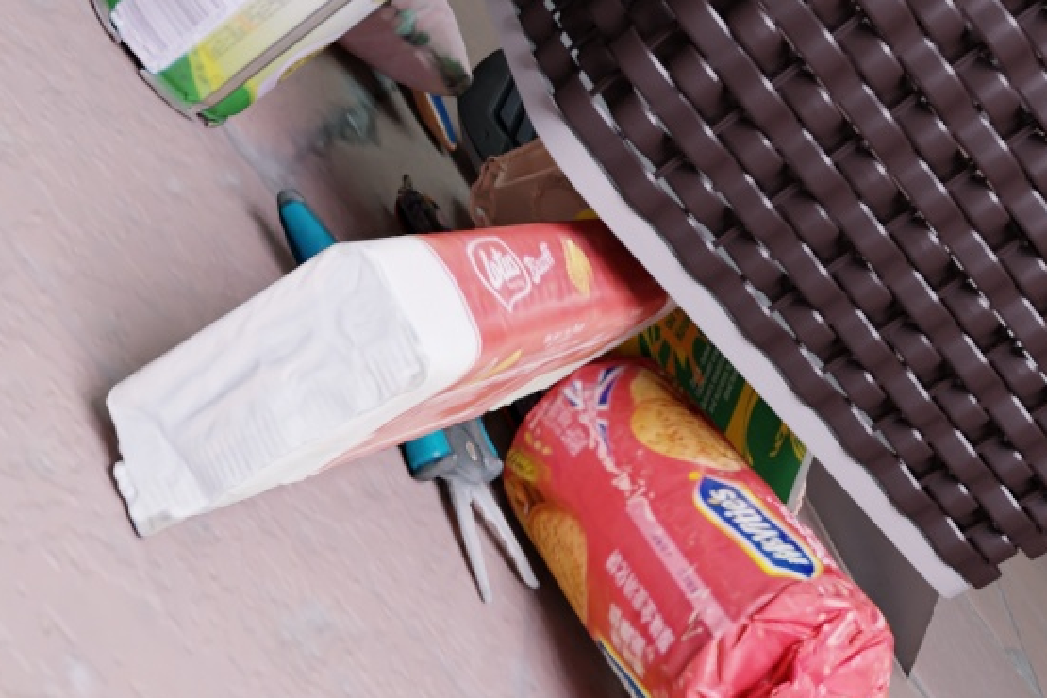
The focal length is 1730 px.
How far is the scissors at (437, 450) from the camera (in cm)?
55.8
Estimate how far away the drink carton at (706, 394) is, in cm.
62.9
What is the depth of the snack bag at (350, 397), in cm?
45.9
